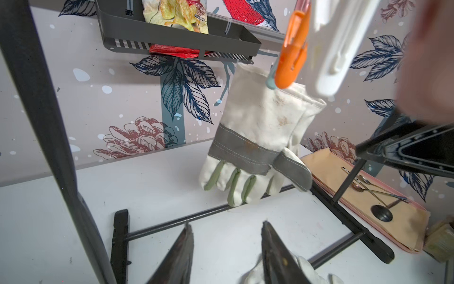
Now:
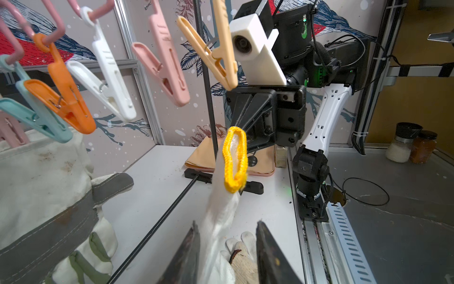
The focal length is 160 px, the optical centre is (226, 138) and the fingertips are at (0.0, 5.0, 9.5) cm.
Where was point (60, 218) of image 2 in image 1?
[248, 143]
